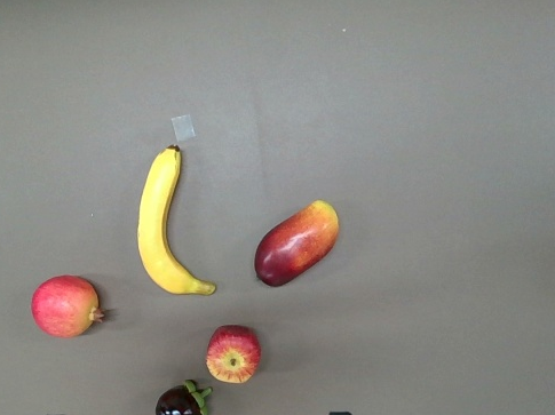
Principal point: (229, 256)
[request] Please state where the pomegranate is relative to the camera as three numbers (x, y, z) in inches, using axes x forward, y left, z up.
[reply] (20.8, 7.6, -2.5)
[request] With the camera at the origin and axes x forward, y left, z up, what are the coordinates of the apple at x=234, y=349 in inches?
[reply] (20.7, -0.2, -4.3)
